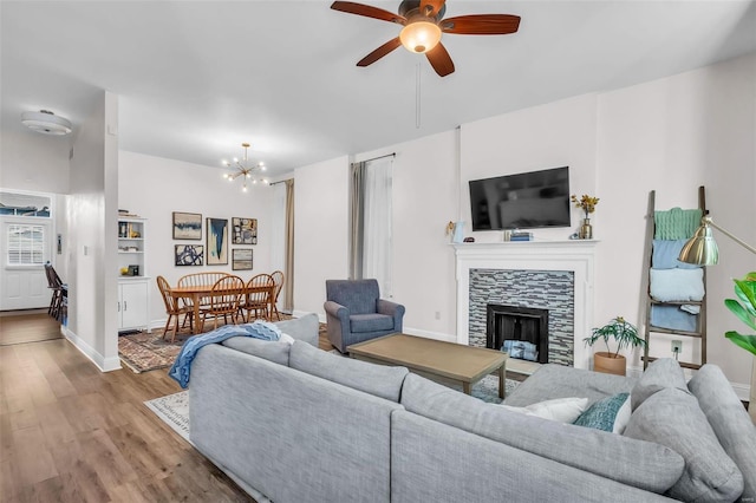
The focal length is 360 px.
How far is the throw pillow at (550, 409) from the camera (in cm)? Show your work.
Edge pixels: (501, 405), (588, 405)
True size ≈ 32.8 cm
Size in pixels = 588 - 501 = 87 px
Distance = focal length * true size / size in pixels = 360 * 32.8 / 87 = 135.7 cm
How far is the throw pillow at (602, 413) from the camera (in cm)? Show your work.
Edge pixels: (577, 417), (630, 417)
True size ≈ 18.8 cm
Size in pixels = 630 - 577 = 53 px
Distance = focal length * true size / size in pixels = 360 * 18.8 / 53 = 127.7 cm
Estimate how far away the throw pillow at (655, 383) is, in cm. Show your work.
Edge pixels: (630, 394), (684, 375)
True size ≈ 23.8 cm
Size in pixels = sqrt((684 - 630)^2 + (394 - 375)^2) = 57 px
Distance = focal length * true size / size in pixels = 360 * 23.8 / 57 = 150.3 cm
